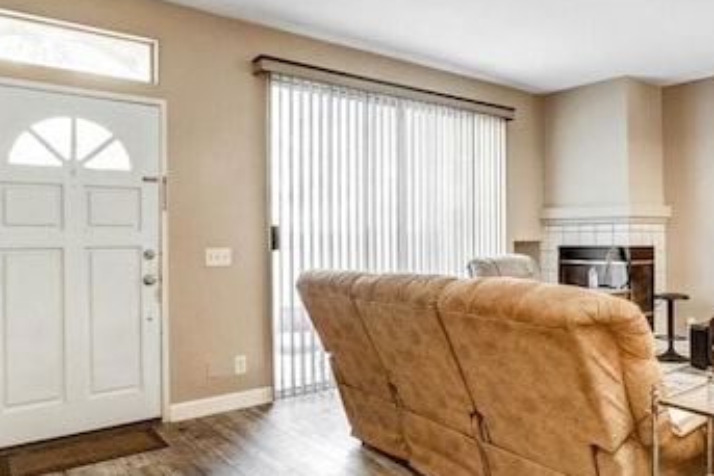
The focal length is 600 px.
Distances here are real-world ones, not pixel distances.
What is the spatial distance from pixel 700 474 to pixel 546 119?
4.70 meters

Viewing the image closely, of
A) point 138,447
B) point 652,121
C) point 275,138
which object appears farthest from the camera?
point 652,121

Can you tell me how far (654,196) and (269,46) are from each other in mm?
3642

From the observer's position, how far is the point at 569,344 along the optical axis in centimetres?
170

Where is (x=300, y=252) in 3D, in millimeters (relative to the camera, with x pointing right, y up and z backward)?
(-359, -102, -4472)

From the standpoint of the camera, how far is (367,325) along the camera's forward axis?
2.66 m

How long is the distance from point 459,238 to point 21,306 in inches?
126

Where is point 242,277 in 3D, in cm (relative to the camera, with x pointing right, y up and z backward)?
(-73, -26, -432)

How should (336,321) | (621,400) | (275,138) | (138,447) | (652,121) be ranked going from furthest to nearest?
(652,121) > (275,138) > (138,447) > (336,321) > (621,400)

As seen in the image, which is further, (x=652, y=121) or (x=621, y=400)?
(x=652, y=121)

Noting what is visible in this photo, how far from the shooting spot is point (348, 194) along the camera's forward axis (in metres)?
4.68

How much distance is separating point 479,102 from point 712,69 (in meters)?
2.10

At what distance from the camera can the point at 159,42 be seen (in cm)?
406

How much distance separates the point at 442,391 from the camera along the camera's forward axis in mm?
2417

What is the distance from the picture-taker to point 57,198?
3.77 metres

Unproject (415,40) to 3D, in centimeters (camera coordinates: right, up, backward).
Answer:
(47, 150, -454)

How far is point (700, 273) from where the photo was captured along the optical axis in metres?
5.12

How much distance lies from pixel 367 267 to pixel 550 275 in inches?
91.3

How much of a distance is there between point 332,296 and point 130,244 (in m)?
1.66

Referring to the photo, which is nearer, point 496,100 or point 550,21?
point 550,21

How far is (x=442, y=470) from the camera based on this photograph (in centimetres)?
260

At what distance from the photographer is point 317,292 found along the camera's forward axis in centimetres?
296

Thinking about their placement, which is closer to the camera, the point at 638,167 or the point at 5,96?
the point at 5,96
